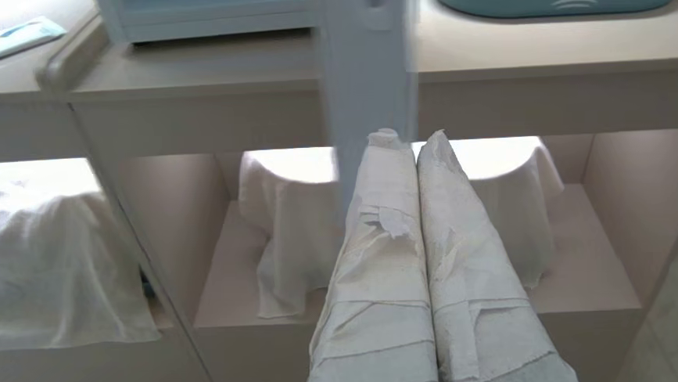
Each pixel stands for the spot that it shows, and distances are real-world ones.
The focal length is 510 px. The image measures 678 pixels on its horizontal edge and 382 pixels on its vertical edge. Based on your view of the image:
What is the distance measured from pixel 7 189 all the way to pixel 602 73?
103.3cm

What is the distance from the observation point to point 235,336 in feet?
3.191

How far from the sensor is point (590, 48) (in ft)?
1.925

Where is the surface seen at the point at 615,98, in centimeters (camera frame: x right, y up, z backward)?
(33.5, 11.2, -59.3)

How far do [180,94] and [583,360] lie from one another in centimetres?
91.7

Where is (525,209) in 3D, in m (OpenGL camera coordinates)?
(0.321, -0.032, -0.851)

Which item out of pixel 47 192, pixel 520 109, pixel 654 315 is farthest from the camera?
pixel 654 315

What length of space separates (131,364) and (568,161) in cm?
101.2

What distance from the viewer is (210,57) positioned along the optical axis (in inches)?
25.42

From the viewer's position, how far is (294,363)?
1.033 metres

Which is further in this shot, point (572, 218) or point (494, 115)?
point (572, 218)

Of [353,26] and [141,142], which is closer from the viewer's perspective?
[353,26]

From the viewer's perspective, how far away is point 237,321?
96.0 centimetres

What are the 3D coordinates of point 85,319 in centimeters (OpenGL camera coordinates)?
(-46.8, -23.9, -96.6)

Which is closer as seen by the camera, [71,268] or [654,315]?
[71,268]

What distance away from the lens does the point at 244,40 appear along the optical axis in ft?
2.212

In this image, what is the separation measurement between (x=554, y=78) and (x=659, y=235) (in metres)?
0.420

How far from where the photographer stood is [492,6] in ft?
2.193

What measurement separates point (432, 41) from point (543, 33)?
14.2cm

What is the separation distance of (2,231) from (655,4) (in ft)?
3.674

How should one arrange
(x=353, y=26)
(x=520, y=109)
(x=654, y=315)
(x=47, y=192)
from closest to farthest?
(x=353, y=26), (x=520, y=109), (x=47, y=192), (x=654, y=315)

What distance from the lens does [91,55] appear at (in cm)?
66.9

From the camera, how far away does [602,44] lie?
23.38 inches
